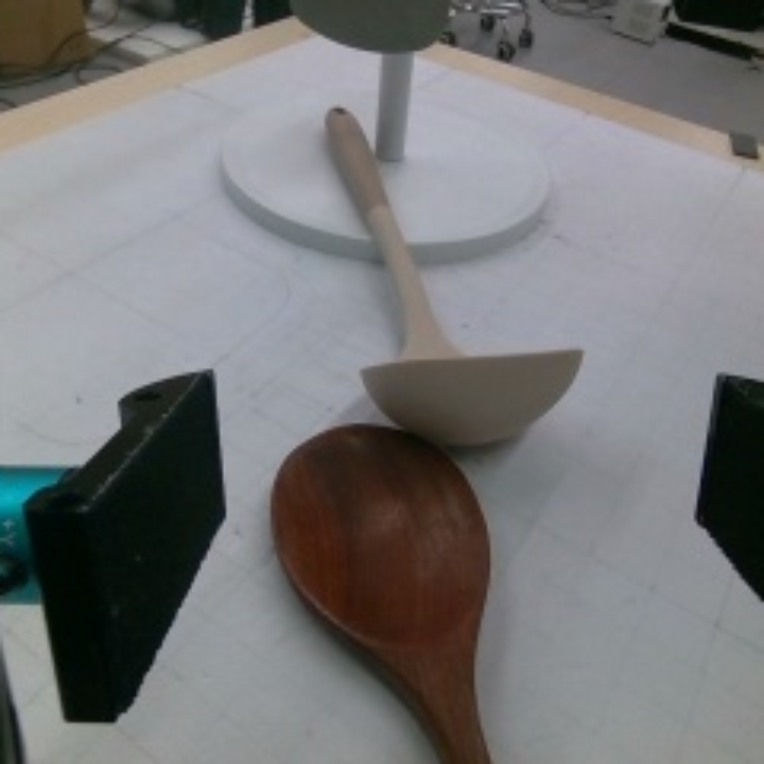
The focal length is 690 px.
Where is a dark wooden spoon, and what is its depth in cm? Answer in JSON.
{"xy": [377, 517], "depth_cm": 25.1}
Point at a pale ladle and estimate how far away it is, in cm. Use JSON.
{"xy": [463, 399], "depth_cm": 24.6}
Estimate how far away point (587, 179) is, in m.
0.47
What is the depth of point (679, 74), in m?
2.42
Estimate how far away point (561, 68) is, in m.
2.33
